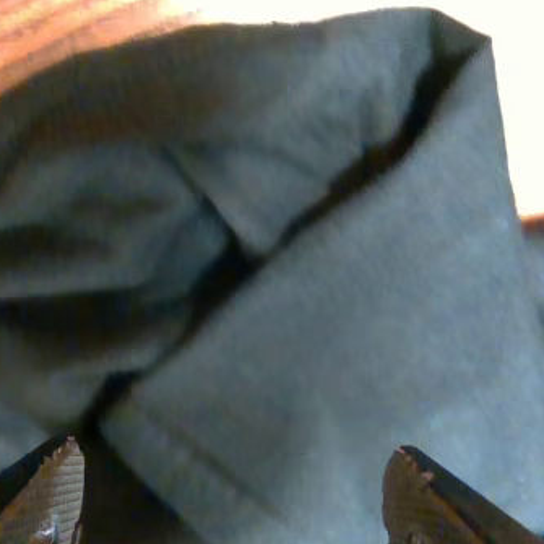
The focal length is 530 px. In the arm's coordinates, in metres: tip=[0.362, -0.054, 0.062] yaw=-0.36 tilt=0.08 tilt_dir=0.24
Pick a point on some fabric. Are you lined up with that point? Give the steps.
Fabric: pixel (197, 267)
Spot straight below the gripper: (219, 301)
Gap right in the picture ≈ -0.006 m
Gap up in the picture ≈ 0.011 m
Picture right, in the arm's axes = (cos(yaw), sin(yaw)) = (cos(-0.36), sin(-0.36)) = (0.936, -0.352)
Picture up, in the arm's axes = (-sin(yaw), cos(yaw)) = (0.352, 0.936)
Move = gap right · picture right + gap up · picture up = -0.006 · (0.936, -0.352) + 0.011 · (0.352, 0.936) = (-0.002, 0.012) m
New position = tip + move = (0.362, -0.054) + (-0.002, 0.012) = (0.360, -0.042) m
Length of the move = √((-0.002)² + 0.012²) = 0.012 m
Lined up (within 0.02 m)? 0.012 < 0.02, so yes
